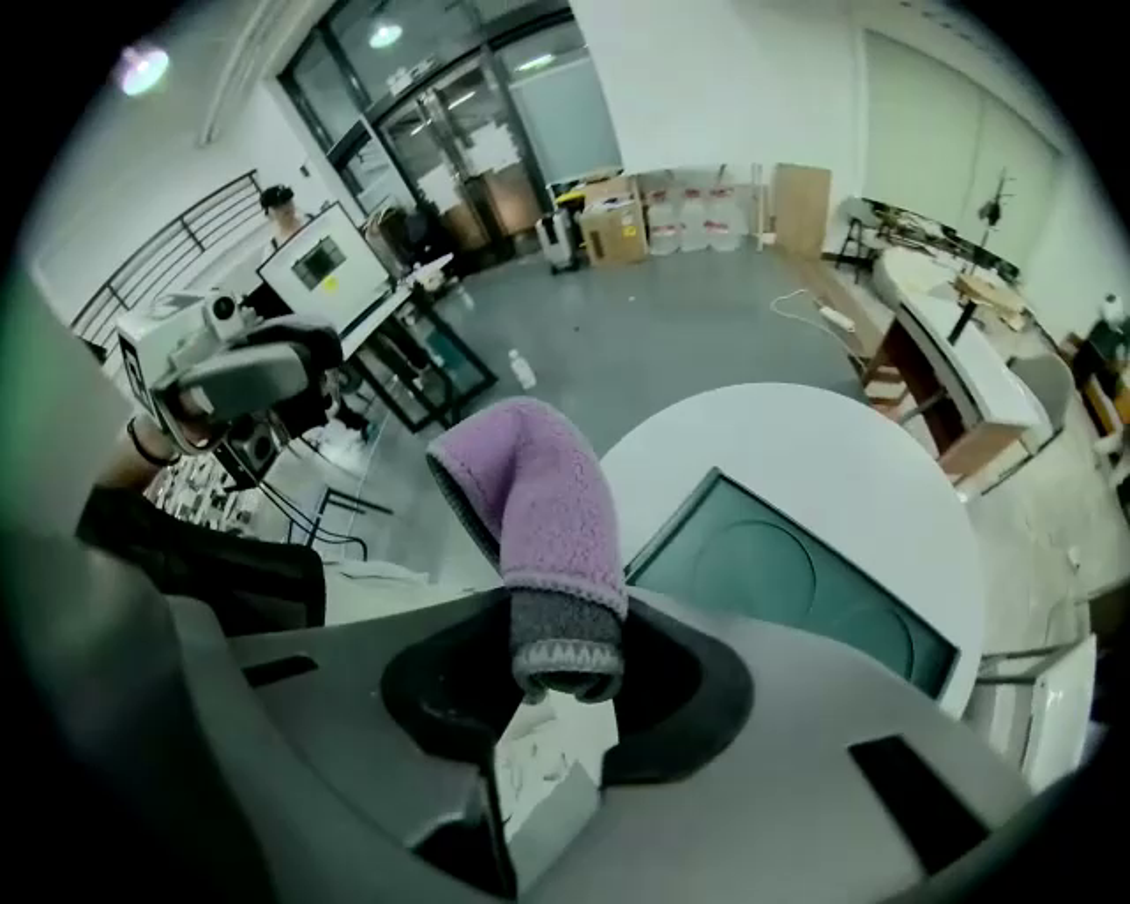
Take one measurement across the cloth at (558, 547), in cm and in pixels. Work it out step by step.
True size ≈ 4.3 cm
Edge pixels: (498, 571), (617, 525)
Apparent size = √((617 - 498)² + (571 - 525)²) = 128 px
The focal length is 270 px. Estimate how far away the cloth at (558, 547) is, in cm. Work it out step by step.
Depth = focal length · true size / apparent size = 270 · 4.3 / 128 = 9.1 cm
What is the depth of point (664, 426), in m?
0.315
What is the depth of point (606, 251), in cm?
200.5
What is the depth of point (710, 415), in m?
0.304
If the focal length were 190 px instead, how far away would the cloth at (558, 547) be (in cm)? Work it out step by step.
Depth = focal length · true size / apparent size = 190 · 4.3 / 128 = 6.4 cm
